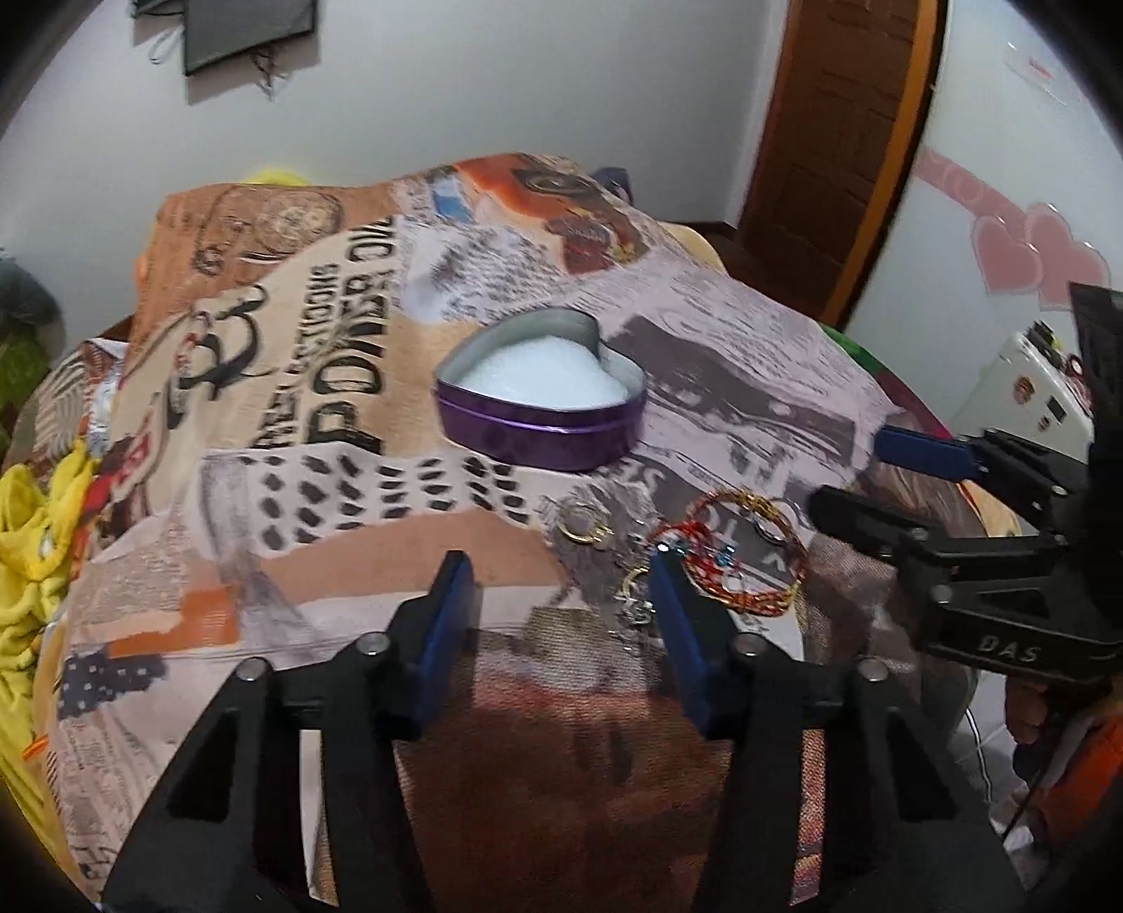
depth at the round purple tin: 0.191 m.
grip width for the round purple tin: 0.100 m.
